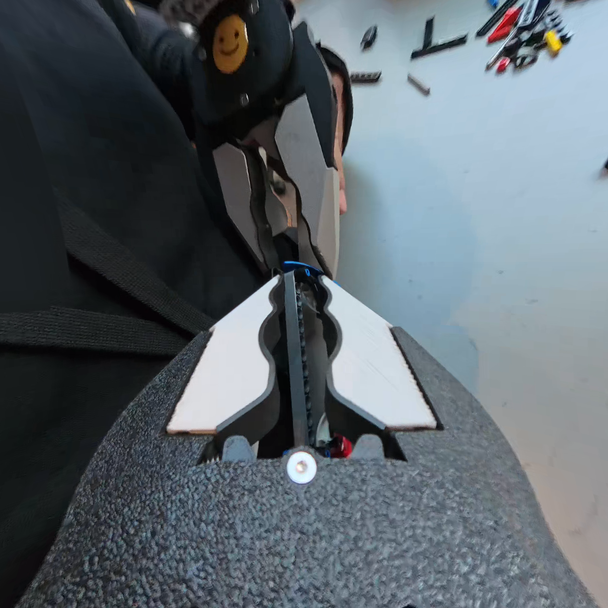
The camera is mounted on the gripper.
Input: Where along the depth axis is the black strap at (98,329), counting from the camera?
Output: I'd say 4.6 inches.
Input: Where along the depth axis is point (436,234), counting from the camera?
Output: I'd say 6.9 inches.
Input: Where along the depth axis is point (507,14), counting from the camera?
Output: I'd say 8.3 inches.
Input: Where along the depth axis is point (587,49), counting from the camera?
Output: I'd say 7.0 inches.
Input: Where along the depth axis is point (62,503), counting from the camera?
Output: I'd say 3.9 inches.
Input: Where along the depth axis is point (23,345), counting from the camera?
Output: I'd say 3.8 inches.
